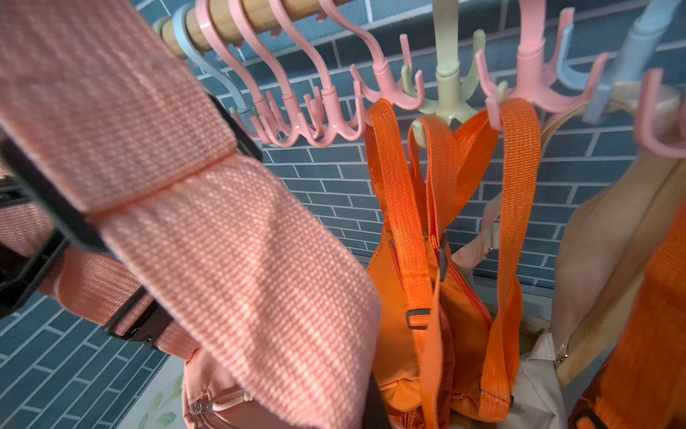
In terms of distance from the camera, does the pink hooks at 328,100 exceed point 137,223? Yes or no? Yes
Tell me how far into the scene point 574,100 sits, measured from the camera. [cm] Around 14.3 centimetres.
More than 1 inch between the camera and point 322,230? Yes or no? Yes
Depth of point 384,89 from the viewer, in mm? Somewhere near 207 millimetres.
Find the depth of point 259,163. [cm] Depth: 6.6 centimetres.
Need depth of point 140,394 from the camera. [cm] The camera is 66.1 centimetres from point 140,394.
